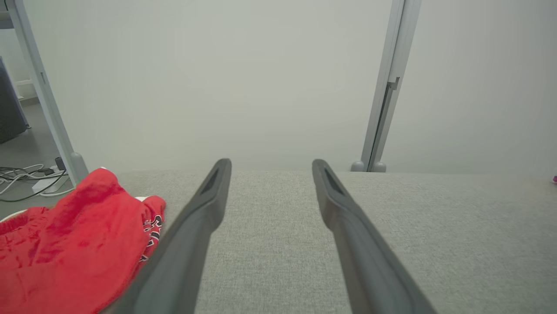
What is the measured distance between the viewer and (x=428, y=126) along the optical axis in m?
0.643

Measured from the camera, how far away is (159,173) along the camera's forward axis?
1.335ft

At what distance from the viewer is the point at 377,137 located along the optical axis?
0.677 m

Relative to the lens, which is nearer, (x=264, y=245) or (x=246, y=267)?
(x=246, y=267)

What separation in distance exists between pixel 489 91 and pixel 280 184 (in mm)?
686

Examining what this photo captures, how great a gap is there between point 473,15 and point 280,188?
25.88 inches

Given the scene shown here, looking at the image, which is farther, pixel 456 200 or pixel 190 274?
pixel 456 200

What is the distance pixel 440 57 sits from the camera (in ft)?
1.826

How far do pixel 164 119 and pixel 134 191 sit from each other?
1.281 feet

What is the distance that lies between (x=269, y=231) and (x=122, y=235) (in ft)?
0.521

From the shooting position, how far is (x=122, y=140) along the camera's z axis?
2.333 feet

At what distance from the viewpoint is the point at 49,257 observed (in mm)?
203

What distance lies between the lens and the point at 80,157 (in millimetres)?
745

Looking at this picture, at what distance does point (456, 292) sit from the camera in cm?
18.4

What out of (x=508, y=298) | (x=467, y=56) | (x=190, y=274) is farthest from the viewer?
(x=467, y=56)

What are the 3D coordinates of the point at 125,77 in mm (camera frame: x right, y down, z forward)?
(-453, -217, 618)

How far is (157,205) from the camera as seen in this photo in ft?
0.917

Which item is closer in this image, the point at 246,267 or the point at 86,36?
the point at 246,267

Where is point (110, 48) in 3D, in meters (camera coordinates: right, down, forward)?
(-0.475, -0.290, 0.582)

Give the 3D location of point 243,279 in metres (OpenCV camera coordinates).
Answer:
(-0.033, 0.122, 0.200)

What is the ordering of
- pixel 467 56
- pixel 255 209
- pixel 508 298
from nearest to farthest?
1. pixel 508 298
2. pixel 255 209
3. pixel 467 56

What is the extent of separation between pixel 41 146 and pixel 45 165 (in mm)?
415

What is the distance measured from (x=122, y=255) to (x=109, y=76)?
2.095ft
